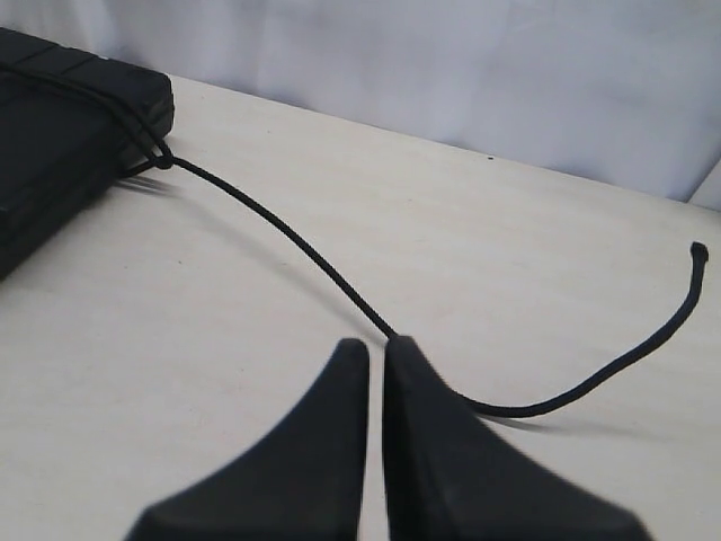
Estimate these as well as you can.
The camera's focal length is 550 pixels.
Along the camera's viewing axis, the spot at pixel column 719, row 322 is 51.2 cm out.
From the lens, the case at pixel column 55, row 124 is about 41.3 cm away.
The spot at pixel column 168, row 265 sits 40.9 cm from the camera.
The camera sees the spot at pixel column 506, row 367 at a depth of 40.1 cm.
